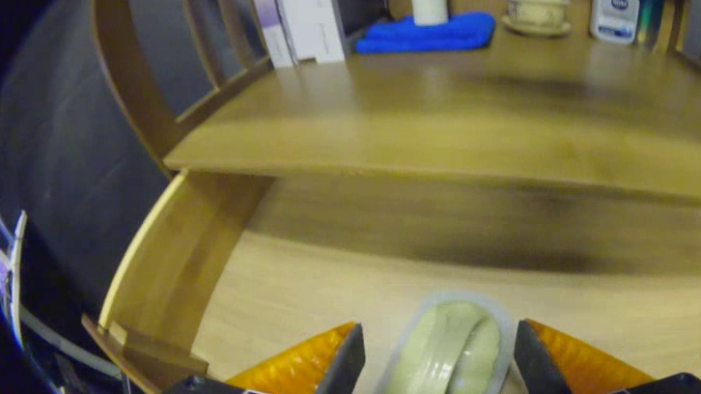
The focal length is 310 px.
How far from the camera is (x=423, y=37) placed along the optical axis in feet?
0.899

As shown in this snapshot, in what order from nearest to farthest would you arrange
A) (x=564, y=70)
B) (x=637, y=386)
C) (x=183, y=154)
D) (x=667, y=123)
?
(x=637, y=386)
(x=667, y=123)
(x=564, y=70)
(x=183, y=154)

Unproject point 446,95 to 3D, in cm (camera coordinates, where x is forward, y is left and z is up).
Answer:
(19.5, -6.1, 8.1)

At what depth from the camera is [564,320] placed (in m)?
0.159

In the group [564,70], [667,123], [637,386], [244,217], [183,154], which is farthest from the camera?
[244,217]

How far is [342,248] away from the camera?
0.876 feet

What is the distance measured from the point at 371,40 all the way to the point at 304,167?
21.5 cm

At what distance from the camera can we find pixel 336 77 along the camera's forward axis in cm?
27.0

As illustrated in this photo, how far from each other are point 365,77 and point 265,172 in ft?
0.429

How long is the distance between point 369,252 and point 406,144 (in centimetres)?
12.6

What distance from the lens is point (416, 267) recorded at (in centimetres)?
23.2

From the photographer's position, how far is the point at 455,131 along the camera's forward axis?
160 millimetres

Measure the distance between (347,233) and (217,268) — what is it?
0.473ft

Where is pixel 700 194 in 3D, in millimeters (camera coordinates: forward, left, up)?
(78, -168, 4)

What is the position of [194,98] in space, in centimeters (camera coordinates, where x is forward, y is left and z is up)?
(27.8, 17.3, 11.4)

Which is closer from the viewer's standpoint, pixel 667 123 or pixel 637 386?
pixel 637 386

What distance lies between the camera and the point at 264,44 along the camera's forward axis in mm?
332

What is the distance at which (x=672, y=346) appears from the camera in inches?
3.97

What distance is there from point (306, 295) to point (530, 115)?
0.732ft

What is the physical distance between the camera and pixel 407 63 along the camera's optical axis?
26.0cm

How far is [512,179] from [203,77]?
1.026 feet

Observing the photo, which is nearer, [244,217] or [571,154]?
[571,154]

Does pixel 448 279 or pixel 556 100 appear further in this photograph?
pixel 448 279
